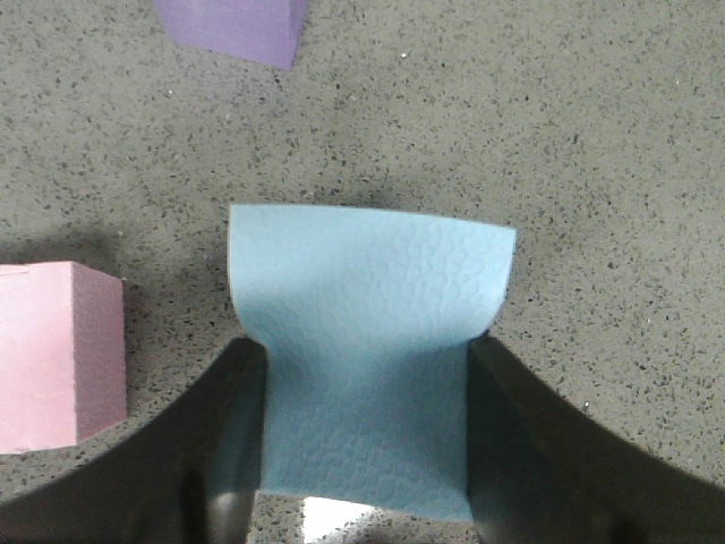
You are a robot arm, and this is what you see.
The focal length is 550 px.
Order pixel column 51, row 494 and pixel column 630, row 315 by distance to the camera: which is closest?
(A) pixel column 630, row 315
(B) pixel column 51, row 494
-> (B) pixel column 51, row 494
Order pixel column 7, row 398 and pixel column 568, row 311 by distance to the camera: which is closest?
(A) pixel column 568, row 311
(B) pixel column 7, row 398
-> (B) pixel column 7, row 398
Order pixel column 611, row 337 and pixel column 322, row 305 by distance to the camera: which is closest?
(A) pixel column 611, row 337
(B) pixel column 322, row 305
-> (B) pixel column 322, row 305
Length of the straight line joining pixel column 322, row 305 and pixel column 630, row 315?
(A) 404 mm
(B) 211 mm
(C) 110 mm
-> (B) 211 mm
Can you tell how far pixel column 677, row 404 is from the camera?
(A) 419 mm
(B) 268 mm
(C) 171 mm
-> (B) 268 mm
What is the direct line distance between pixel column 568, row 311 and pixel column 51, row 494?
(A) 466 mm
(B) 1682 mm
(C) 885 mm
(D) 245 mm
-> (D) 245 mm
